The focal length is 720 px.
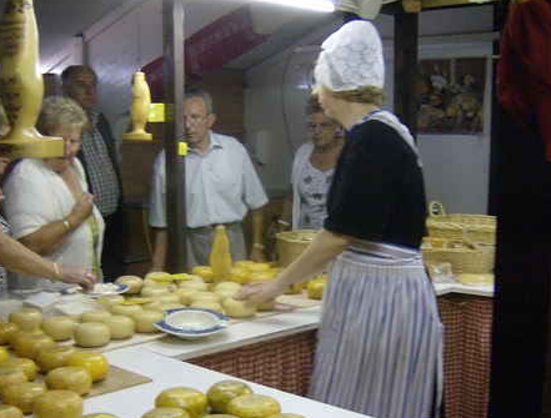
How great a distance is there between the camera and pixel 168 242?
151 inches

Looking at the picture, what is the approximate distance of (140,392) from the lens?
1.98 metres

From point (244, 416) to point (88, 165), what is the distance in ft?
10.4

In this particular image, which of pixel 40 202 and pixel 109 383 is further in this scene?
pixel 40 202

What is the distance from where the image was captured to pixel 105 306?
2.82m

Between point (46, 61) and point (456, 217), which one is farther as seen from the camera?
point (46, 61)

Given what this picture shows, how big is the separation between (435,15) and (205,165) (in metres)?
3.43

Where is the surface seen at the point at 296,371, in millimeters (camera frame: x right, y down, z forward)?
(87, 665, 2945)

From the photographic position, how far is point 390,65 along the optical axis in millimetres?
7230

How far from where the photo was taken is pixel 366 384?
2.60 m

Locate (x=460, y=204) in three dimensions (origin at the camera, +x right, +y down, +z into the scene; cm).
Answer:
(177, -4, 704)

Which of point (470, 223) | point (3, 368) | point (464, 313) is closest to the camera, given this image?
point (3, 368)

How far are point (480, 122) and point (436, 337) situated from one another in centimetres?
467

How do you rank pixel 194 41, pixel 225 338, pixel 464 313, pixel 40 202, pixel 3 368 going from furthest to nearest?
1. pixel 194 41
2. pixel 464 313
3. pixel 40 202
4. pixel 225 338
5. pixel 3 368

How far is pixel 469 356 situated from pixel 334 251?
1.59 m

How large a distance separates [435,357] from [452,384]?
134 cm

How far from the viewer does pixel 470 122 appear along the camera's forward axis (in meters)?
6.93

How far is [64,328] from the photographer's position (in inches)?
96.4

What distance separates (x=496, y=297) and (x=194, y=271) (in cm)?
275

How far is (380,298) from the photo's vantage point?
8.41 ft

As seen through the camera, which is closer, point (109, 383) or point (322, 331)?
point (109, 383)

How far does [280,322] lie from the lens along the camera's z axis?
2.86 metres

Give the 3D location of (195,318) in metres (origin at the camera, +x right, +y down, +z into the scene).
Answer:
(-0.30, 0.41, 2.67)
